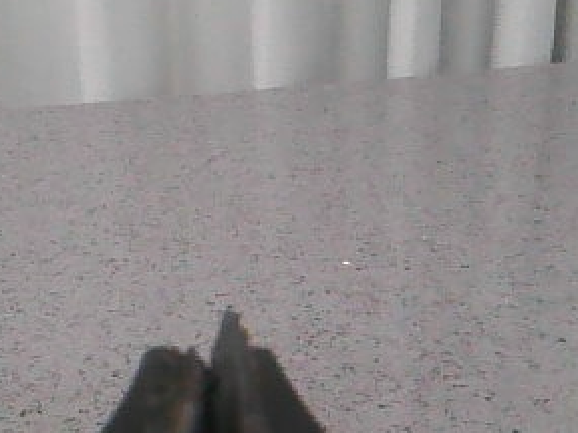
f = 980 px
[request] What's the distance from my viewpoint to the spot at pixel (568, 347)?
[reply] Approx. 455mm
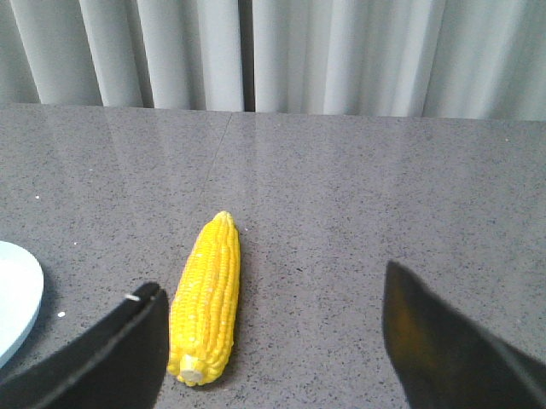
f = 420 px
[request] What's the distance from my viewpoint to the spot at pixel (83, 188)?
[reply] Approx. 517mm
